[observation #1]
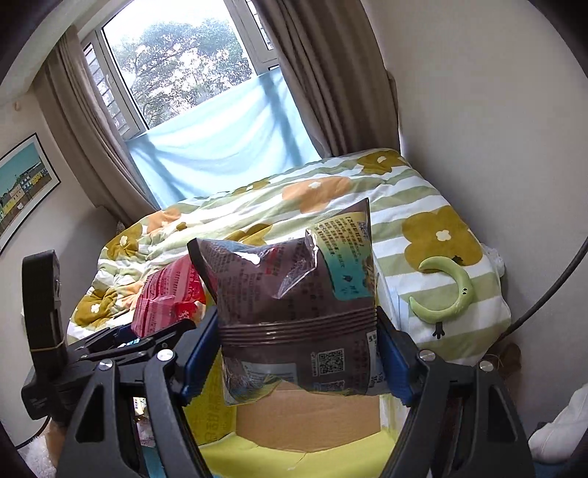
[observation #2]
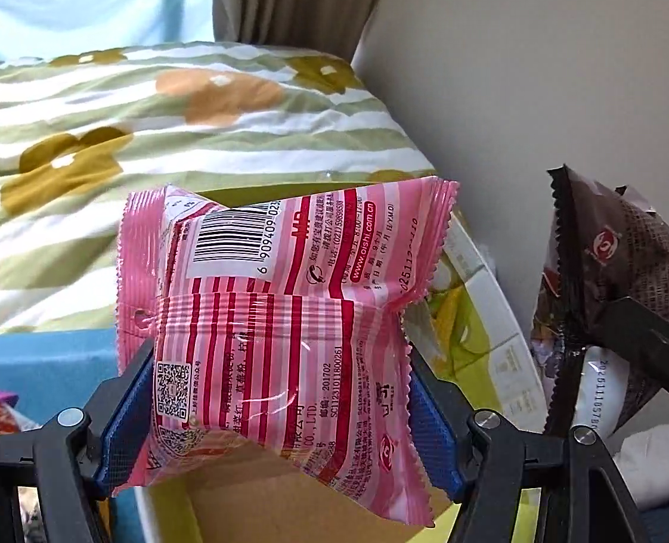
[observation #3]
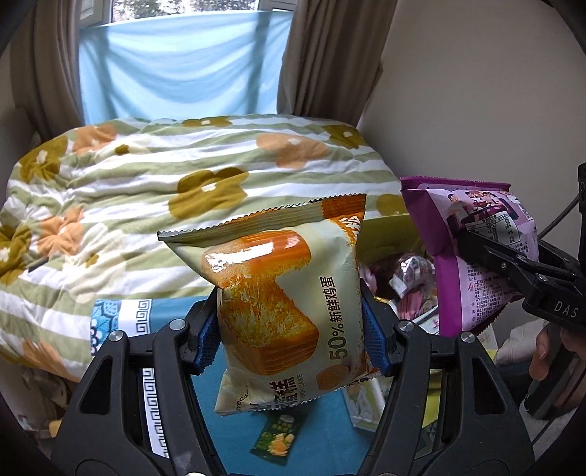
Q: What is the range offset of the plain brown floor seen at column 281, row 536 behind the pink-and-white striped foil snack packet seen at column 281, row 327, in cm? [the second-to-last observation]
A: 14.8
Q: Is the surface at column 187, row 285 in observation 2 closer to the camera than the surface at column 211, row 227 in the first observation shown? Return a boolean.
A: True
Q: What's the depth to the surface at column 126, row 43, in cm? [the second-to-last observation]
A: 91.5
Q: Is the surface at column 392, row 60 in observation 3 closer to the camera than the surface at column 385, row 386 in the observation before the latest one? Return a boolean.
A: False
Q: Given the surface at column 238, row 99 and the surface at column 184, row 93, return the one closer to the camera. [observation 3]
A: surface at column 184, row 93
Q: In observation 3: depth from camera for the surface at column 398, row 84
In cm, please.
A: 95.3
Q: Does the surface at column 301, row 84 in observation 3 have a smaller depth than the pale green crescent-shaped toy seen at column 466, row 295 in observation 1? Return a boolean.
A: False
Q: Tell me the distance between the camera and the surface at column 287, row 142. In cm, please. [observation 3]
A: 91.3
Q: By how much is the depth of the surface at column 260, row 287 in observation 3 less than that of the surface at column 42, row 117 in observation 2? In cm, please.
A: 49.2
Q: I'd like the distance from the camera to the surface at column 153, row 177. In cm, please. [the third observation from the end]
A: 135.8
